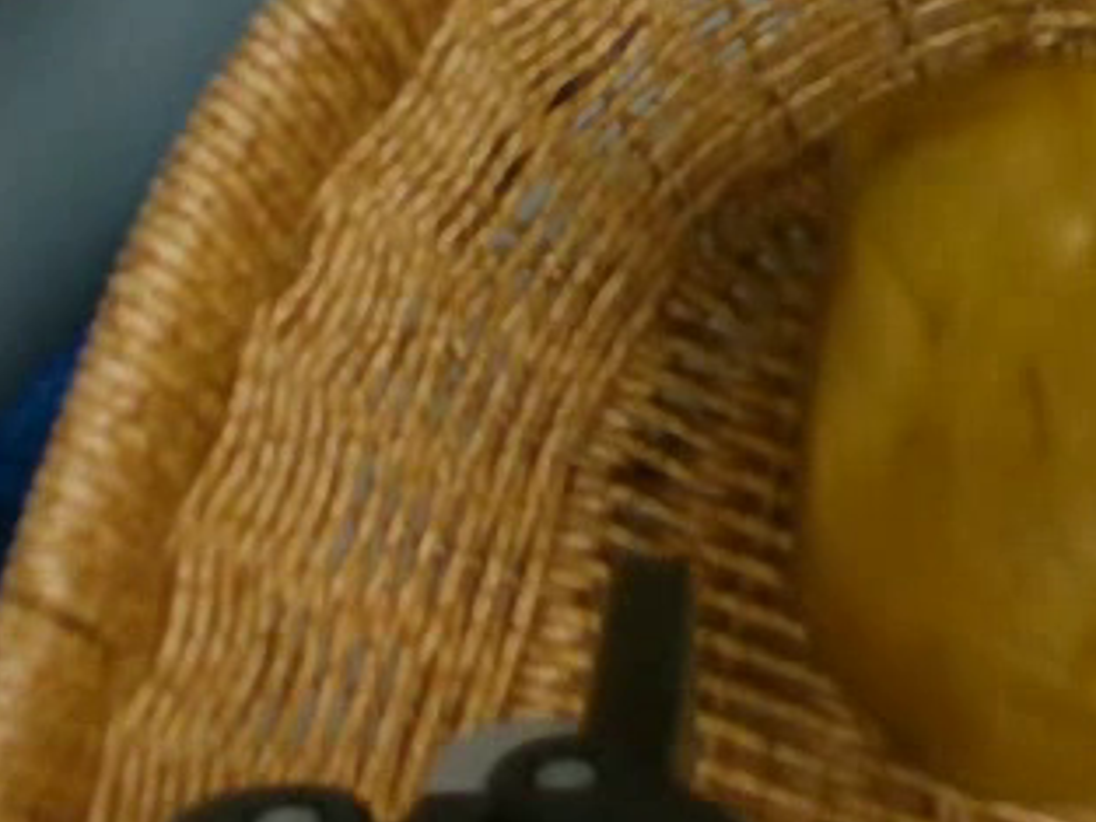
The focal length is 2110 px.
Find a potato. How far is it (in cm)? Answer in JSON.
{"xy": [1027, 414], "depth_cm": 24.4}
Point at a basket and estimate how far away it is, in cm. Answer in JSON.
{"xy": [383, 278], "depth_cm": 26.8}
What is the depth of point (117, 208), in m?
0.576
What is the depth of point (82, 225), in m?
0.568
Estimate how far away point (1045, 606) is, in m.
0.240
